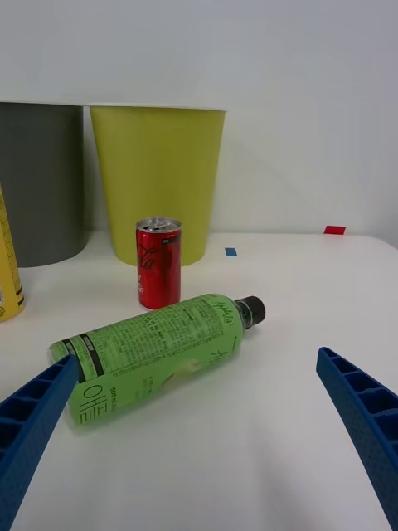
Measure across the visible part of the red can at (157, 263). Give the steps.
Real span ≈ 5.0 cm
Opposite edges: (137, 263), (180, 263)
Span in the image = 180 − 137 = 43 px
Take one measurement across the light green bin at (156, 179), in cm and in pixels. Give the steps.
Real span ≈ 16.7 cm
Opposite edges: (102, 185), (213, 188)
Span in the image = √((213 − 102)² + (188 − 185)²) = 111 px
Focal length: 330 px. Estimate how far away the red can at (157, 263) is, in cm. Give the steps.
Distance = focal length × real span ÷ span in the image = 330 × 5.0 ÷ 43 = 38.4 cm
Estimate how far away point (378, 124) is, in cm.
59.8
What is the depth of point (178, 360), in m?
0.264
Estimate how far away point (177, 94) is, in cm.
55.6
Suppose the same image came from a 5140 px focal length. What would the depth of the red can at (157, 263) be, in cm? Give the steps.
Distance = focal length × real span ÷ span in the image = 5140 × 5.0 ÷ 43 = 597.7 cm
